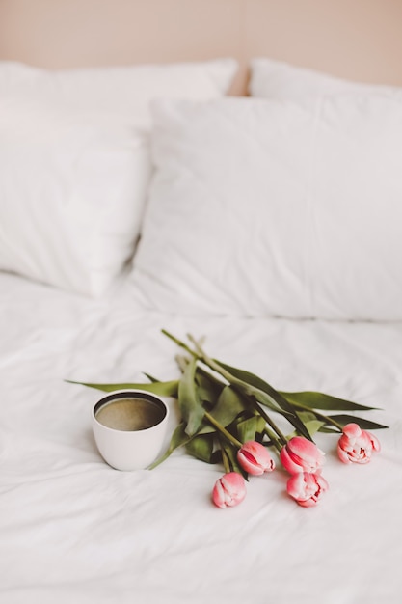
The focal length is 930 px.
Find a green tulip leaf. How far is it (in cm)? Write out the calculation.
Pixel: (136, 386)
Edge pixels: (65, 380), (176, 389)
Size in the image = √((176 - 65)² + (389 - 380)²) = 111 px
Real size ≈ 13.5 cm
Distance = focal length × real size / size in the image = 930 × 13.5 / 111 = 113.1 cm
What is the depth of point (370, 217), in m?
1.25
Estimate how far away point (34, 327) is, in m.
1.31
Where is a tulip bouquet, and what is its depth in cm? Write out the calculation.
Pixel: (253, 425)
Edge pixels: (79, 382), (368, 460)
Size in the image = √((368 - 79)² + (460 - 382)²) = 299 px
Real size ≈ 33.4 cm
Distance = focal length × real size / size in the image = 930 × 33.4 / 299 = 103.9 cm
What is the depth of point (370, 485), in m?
0.98
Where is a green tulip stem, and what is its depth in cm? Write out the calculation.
Pixel: (319, 415)
Edge pixels: (292, 401), (342, 427)
Size in the image = √((342 - 292)² + (427 - 401)²) = 56 px
Real size ≈ 6.4 cm
Distance = focal length × real size / size in the image = 930 × 6.4 / 56 = 106.3 cm
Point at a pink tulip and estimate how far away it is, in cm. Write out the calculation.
Pixel: (356, 445)
Edge pixels: (338, 442), (380, 448)
Size in the image = √((380 - 338)² + (448 - 442)²) = 42 px
Real size ≈ 4.5 cm
Distance = focal length × real size / size in the image = 930 × 4.5 / 42 = 99.6 cm
